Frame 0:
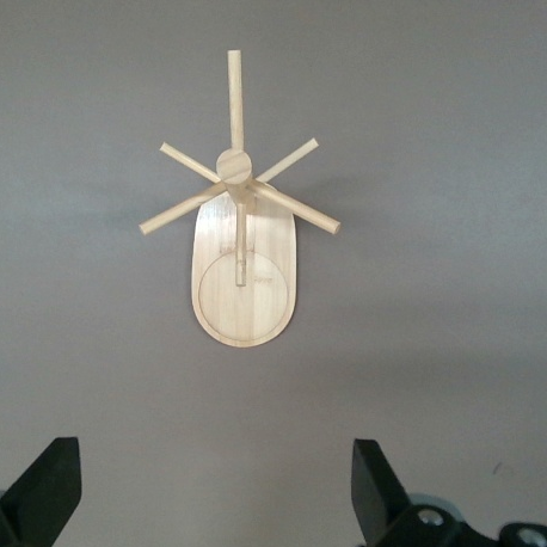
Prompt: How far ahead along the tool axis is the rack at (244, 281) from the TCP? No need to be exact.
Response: 45 cm

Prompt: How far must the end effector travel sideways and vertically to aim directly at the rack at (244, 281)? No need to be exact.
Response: right: 1 cm / up: 4 cm

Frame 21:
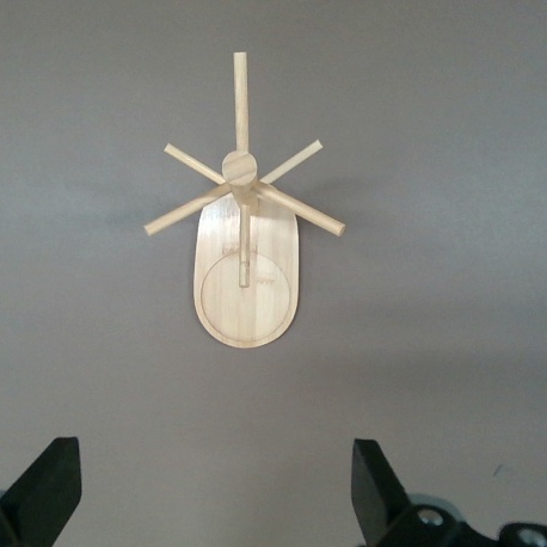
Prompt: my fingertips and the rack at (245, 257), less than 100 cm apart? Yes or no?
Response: yes

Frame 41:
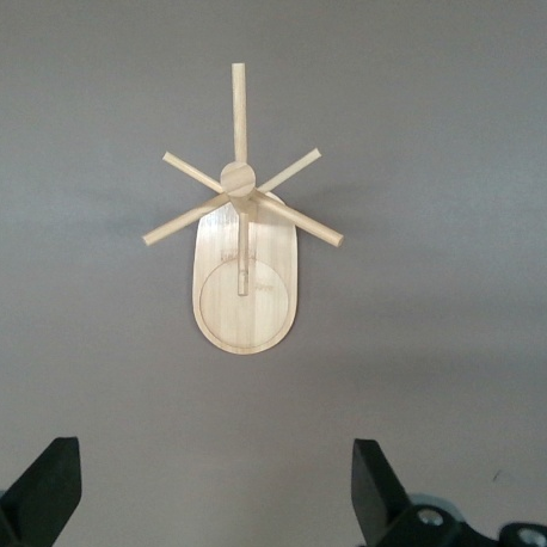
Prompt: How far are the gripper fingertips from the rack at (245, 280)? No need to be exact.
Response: 43 cm

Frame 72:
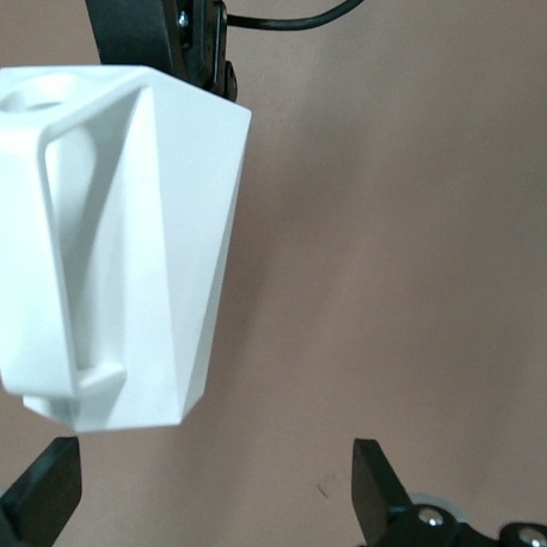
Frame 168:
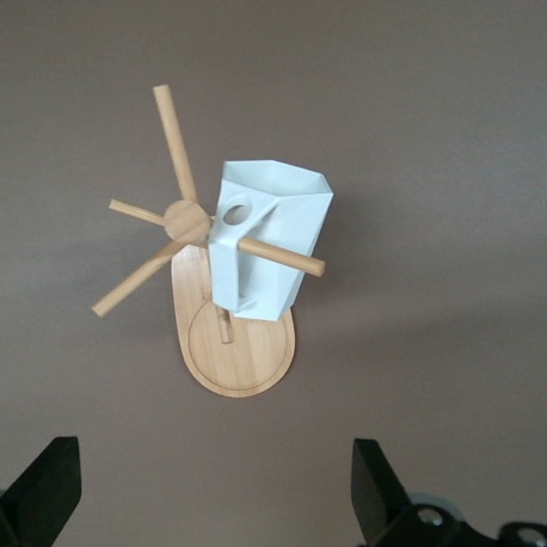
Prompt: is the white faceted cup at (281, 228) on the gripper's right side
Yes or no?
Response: yes

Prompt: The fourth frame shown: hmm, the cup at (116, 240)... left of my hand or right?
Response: left

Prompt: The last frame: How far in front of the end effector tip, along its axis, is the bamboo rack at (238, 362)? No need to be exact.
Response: 39 cm

